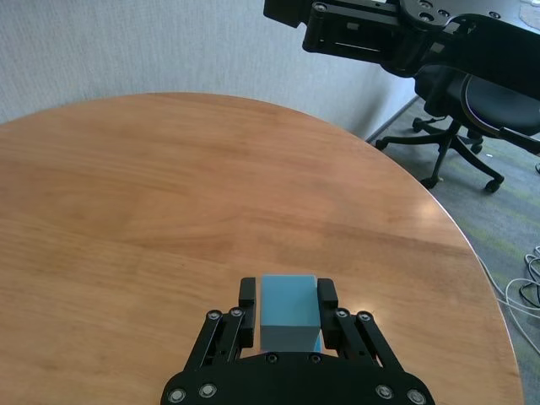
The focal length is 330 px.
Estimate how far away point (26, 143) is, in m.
0.388
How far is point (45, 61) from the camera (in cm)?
41.5
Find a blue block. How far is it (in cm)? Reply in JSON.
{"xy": [289, 303], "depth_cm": 16.5}
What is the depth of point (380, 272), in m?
0.301
